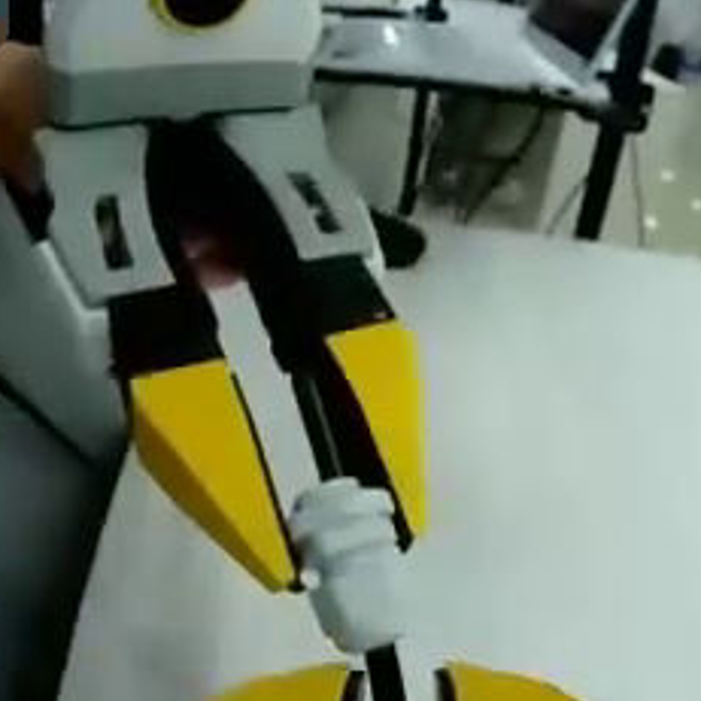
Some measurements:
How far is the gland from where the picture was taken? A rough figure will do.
12 centimeters
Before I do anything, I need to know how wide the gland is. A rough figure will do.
2 centimeters
